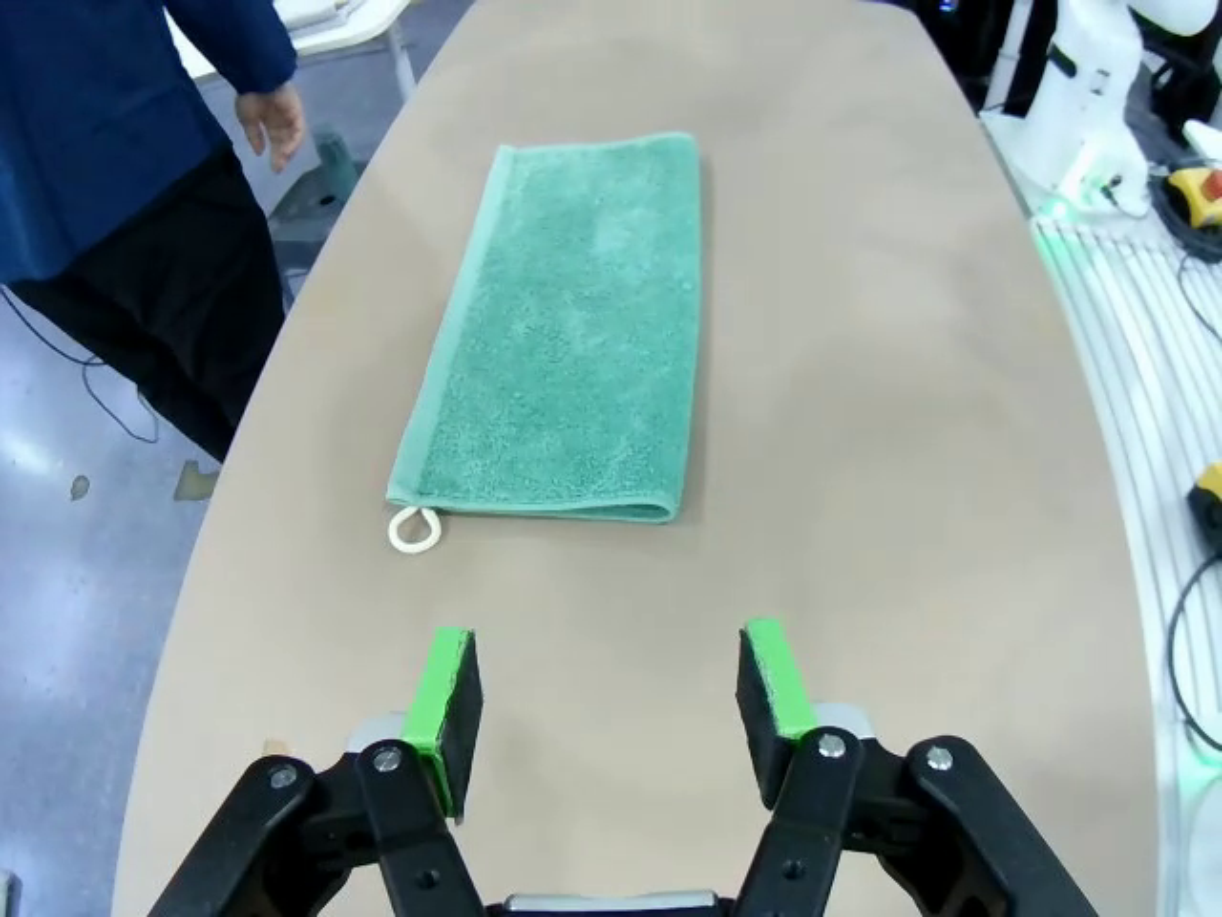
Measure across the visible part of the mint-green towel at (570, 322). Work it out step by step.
Physical size ≈ 17.6 cm
Edges: (447, 312), (698, 333)
Size in the image = √((698 − 447)² + (333 − 312)²) = 252 px
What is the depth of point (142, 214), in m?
0.612
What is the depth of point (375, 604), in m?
0.370
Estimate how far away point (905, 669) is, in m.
0.329
